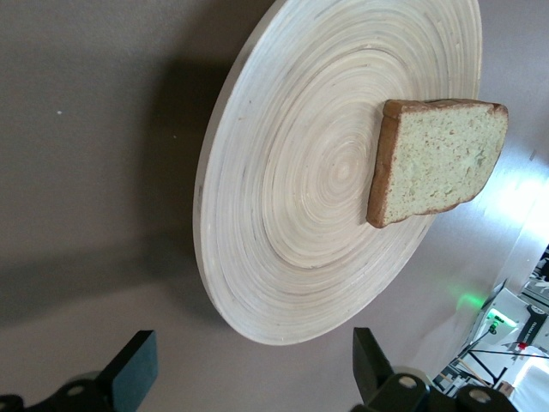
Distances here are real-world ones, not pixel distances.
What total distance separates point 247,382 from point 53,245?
0.822 feet

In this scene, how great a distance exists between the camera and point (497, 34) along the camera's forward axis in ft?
1.252

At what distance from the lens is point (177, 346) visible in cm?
25.5

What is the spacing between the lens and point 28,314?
0.173m

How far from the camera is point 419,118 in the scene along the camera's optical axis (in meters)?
0.272

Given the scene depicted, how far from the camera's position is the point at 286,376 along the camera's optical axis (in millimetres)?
390

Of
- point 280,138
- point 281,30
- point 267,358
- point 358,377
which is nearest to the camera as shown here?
point 358,377

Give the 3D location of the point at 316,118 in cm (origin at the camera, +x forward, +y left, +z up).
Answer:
(23.0, -2.7, 6.3)

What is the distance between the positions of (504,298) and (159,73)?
129.6cm

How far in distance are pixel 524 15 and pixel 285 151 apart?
1.328ft

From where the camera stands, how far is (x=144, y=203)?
19.1cm

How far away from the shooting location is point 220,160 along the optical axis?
0.169 metres

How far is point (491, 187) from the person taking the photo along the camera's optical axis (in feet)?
1.988

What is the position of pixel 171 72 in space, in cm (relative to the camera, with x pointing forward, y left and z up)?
(17.1, 5.5, 7.1)

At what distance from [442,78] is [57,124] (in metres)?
0.289

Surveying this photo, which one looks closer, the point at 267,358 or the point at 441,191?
the point at 441,191

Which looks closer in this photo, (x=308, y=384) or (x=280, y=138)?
(x=280, y=138)

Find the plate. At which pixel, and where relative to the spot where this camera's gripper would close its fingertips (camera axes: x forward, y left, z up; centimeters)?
(283, 257), offset (9.8, -1.5, 2.5)
